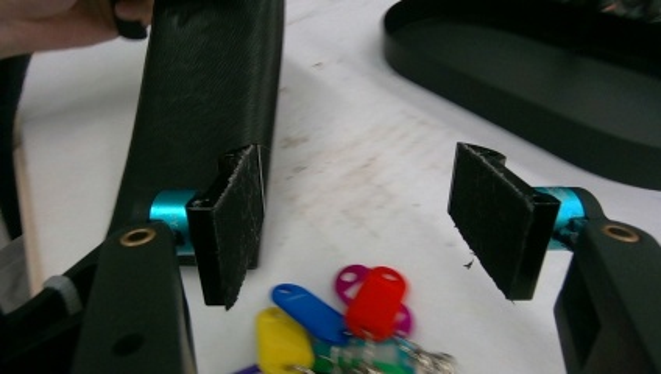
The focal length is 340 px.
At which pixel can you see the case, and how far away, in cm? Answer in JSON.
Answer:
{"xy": [211, 86], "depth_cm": 20.1}

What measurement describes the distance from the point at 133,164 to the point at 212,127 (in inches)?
2.07

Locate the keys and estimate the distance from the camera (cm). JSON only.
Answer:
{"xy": [343, 320], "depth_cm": 14.9}

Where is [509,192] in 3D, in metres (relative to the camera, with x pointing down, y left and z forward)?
(0.001, -0.042, 0.079)

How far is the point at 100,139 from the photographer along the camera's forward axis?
0.286 meters

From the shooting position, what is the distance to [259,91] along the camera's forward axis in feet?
0.665

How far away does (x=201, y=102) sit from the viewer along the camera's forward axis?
7.88 inches

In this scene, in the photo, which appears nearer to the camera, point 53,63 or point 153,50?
point 153,50

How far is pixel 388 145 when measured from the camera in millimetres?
243

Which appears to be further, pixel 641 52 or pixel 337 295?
pixel 641 52

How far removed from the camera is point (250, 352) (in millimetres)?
156

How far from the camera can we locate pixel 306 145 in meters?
0.253

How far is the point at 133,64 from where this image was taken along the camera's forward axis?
0.379 metres

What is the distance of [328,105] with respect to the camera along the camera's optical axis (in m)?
0.285

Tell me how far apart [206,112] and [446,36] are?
0.267m

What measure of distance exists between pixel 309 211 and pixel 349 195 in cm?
2.8

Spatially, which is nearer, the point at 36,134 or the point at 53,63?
the point at 36,134

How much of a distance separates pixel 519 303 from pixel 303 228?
11.8 cm

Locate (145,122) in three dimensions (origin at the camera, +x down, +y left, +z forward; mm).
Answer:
(-38, 110, 201)
